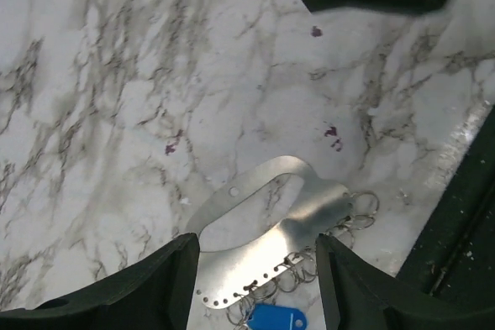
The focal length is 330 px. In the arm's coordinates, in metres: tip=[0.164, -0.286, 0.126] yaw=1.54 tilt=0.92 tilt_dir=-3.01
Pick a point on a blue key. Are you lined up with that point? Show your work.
Blue key: pixel (277, 319)
Where the gripper would land if lowered straight down: (293, 230)
Offset right in the picture ≈ -0.012 m
Offset up in the picture ≈ -0.071 m
Picture right, in the arm's axes = (cos(yaw), sin(yaw)) = (cos(1.54), sin(1.54)) = (0.031, 1.000)
Picture up, in the arm's axes = (-sin(yaw), cos(yaw)) = (-1.000, 0.031)
Move = offset right × picture right + offset up × picture up = -0.012 × (0.031, 1.000) + (-0.071) × (-1.000, 0.031) = (0.071, -0.014) m
Goal = tip + move = (0.164, -0.286) + (0.071, -0.014) = (0.235, -0.300) m
Length of the move = √(0.071² + (-0.014)²) = 0.072 m
Lined up (within 0.02 m)? 0.072 ≥ 0.02, so no
